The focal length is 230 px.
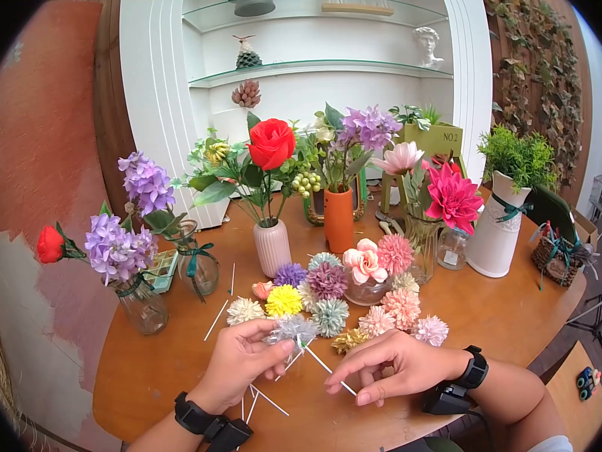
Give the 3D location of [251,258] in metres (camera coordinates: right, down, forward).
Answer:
(-0.115, 0.075, 0.528)

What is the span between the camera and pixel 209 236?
2.006 ft

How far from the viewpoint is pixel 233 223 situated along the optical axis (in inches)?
25.92

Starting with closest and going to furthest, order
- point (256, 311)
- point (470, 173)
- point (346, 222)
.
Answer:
point (256, 311) → point (346, 222) → point (470, 173)

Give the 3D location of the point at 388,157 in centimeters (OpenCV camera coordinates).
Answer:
(14.2, -11.2, 34.7)

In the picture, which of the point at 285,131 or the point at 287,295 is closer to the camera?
the point at 285,131

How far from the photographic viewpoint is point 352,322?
13.67 inches

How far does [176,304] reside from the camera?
0.41m

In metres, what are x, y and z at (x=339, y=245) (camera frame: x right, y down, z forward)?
(0.082, 0.042, 0.490)

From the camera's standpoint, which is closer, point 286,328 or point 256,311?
point 286,328

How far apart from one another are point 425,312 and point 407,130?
1.265 ft

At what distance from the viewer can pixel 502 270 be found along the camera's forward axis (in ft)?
1.17

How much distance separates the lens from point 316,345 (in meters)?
0.33

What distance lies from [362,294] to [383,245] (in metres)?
0.10

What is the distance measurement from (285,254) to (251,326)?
0.20 m

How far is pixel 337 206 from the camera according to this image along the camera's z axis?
0.46 meters

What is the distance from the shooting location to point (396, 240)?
12.90 inches

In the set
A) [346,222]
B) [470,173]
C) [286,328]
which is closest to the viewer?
[286,328]

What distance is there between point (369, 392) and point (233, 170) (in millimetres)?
308

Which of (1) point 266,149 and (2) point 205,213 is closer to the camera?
(1) point 266,149

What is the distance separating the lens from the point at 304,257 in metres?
0.55

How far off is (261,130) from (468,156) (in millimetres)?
686

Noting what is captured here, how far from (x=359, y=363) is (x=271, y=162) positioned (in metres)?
0.23
